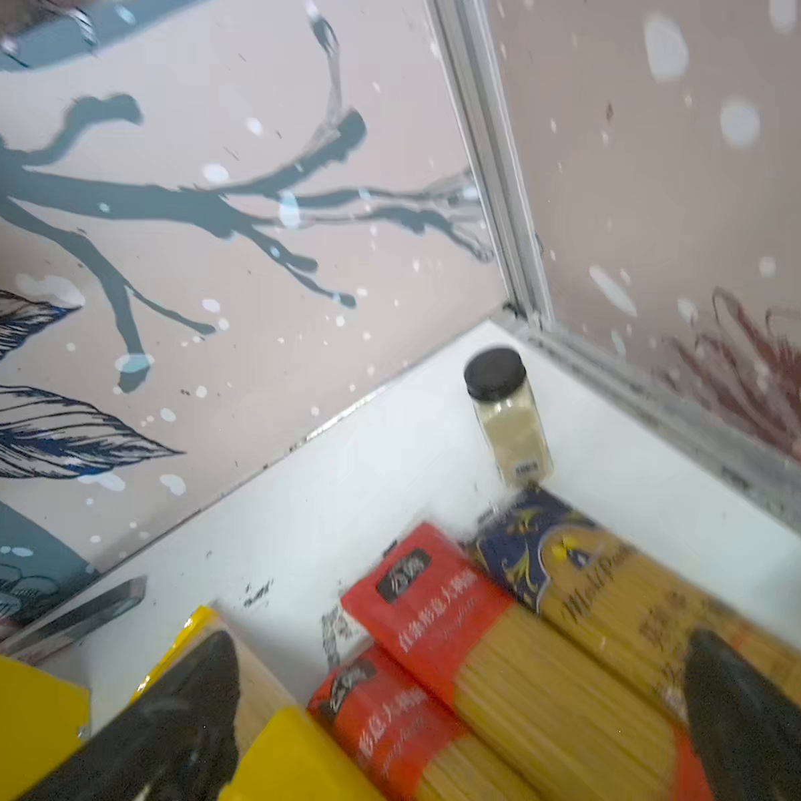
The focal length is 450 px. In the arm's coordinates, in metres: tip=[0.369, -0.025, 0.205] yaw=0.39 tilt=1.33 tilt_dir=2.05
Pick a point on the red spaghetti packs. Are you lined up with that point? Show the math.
Red spaghetti packs: at (427, 628)
Spot straight below the gripper: below the image
Gap right in the image ≈ -0.080 m
Gap up in the image ≈ 0.082 m
Image right, in the arm's axes = (cos(yaw), sin(yaw)) = (cos(0.39), sin(0.39)) = (0.925, 0.380)
Image up, in the arm's axes = (-sin(yaw), cos(yaw)) = (-0.380, 0.925)
Move = gap right × image right + gap up × image up = -0.080 × (0.925, 0.380) + 0.082 × (-0.380, 0.925) = (-0.105, 0.045) m
Goal = tip + move = (0.369, -0.025) + (-0.105, 0.045) = (0.264, 0.020) m
Length of the move = √((-0.105)² + 0.045²) = 0.114 m
Lined up (within 0.02 m)? 0.114 ≥ 0.02, so no
